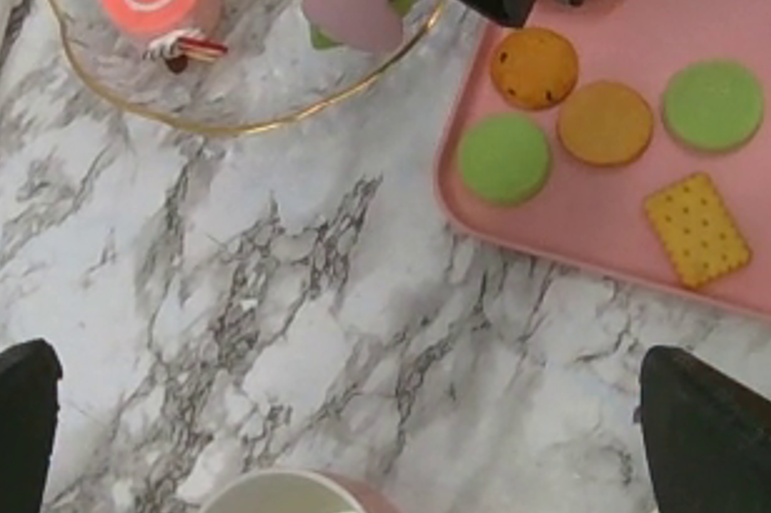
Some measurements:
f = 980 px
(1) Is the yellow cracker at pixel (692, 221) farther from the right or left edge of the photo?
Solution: Left
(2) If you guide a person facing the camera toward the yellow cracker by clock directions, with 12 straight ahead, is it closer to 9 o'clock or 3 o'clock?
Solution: 9 o'clock
